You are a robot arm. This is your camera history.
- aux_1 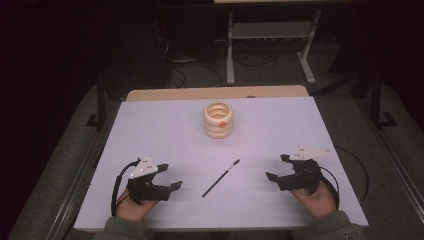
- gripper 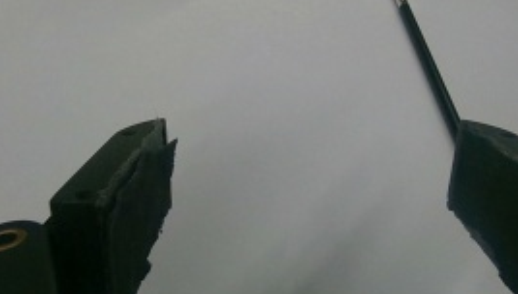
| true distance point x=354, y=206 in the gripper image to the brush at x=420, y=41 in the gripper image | 0.110 m |
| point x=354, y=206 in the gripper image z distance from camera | 0.173 m |
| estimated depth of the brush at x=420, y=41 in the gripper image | 0.225 m |
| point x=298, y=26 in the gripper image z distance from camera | 0.233 m |
